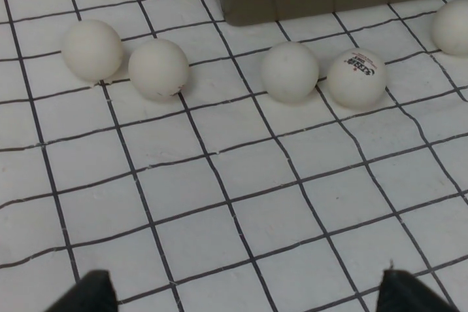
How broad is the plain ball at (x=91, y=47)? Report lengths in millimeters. Roughly 41 mm.
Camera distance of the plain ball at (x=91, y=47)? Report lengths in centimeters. Its depth is about 39.3 cm.
